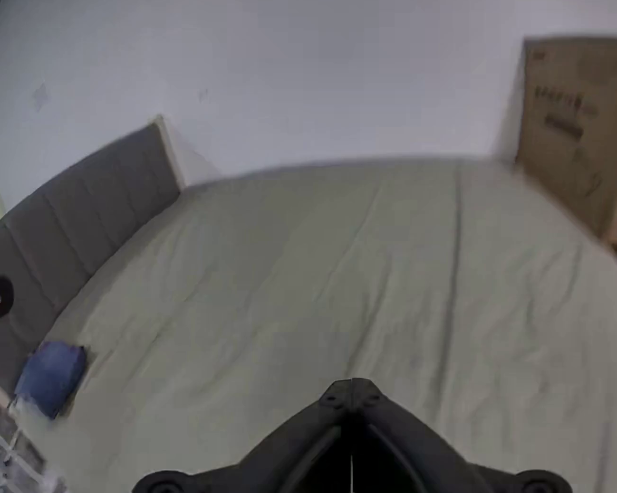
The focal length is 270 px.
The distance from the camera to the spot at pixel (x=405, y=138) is 92.8 cm.
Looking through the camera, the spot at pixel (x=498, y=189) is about 63.2 cm away.
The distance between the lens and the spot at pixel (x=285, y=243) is 59.6 cm.
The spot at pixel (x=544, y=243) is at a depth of 41.7 cm.
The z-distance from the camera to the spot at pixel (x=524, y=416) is 19.6 cm.
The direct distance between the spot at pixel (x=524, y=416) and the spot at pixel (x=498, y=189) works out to 64.2 cm.
